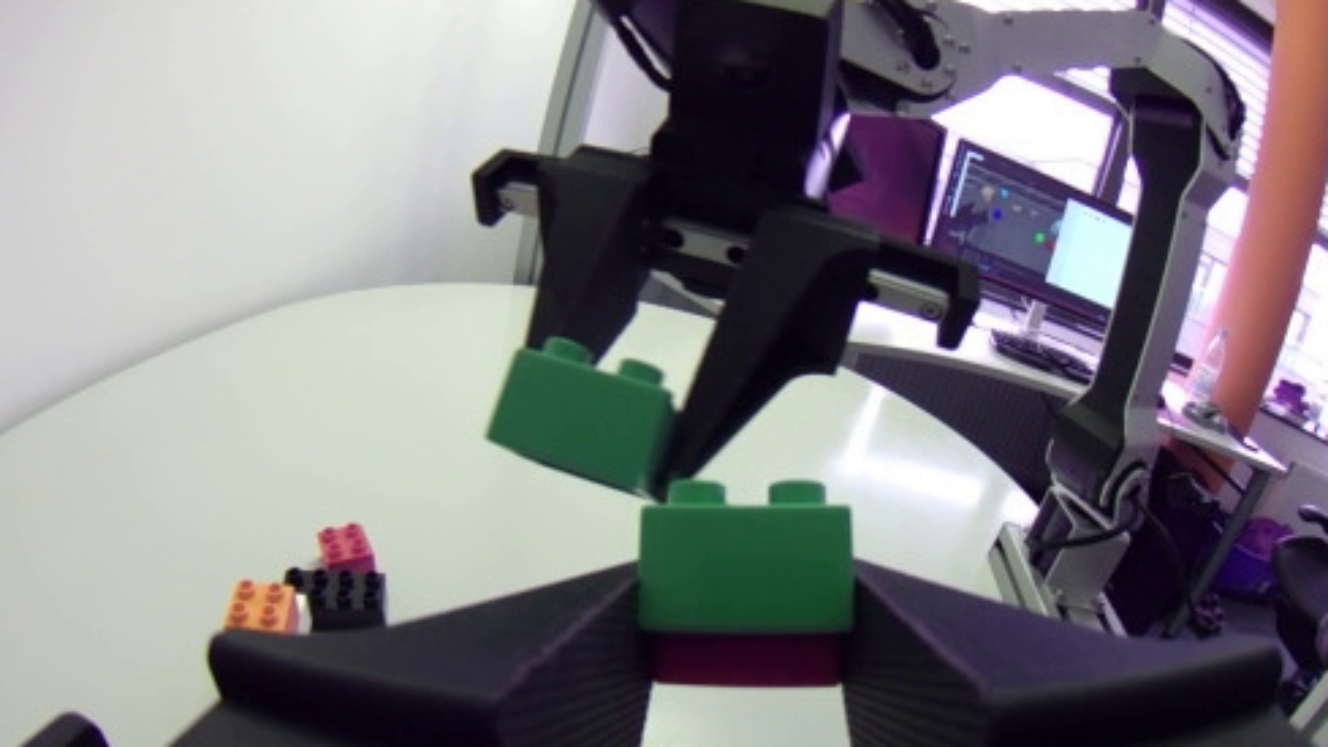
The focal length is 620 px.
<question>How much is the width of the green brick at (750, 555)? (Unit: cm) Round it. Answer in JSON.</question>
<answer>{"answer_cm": 2}</answer>
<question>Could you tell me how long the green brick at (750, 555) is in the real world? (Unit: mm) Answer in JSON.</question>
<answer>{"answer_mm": 32}</answer>
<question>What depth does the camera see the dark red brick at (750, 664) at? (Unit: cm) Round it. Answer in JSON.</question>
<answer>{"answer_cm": 9}</answer>
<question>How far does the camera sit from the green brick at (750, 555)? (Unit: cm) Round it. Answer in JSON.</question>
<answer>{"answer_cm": 9}</answer>
